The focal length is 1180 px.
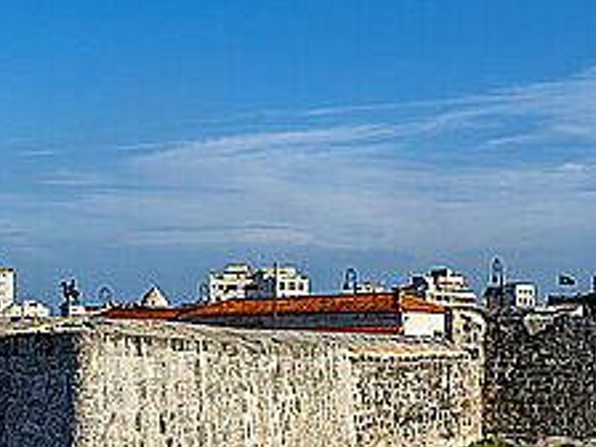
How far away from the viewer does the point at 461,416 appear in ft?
79.1

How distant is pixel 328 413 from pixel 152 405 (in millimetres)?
6220

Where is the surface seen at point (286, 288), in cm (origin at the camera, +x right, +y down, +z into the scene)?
(-83, 429, 7751)

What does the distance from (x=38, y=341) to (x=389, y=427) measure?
12051 millimetres

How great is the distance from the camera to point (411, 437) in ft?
72.0

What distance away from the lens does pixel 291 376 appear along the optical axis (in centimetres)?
1579

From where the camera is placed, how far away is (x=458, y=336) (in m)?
24.8

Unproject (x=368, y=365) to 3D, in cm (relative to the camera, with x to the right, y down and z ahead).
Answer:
(121, 250, 2084)

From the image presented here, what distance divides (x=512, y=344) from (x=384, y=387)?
196 inches

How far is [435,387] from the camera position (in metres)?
23.1

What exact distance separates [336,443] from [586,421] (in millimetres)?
9036

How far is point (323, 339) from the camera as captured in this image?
18.3m

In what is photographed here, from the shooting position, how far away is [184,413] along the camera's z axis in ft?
39.5

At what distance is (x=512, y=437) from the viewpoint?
2514cm

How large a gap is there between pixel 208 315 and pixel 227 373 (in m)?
26.5

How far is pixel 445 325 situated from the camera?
82.1 feet

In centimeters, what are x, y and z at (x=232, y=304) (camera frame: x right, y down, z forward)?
(-224, 278, 4029)
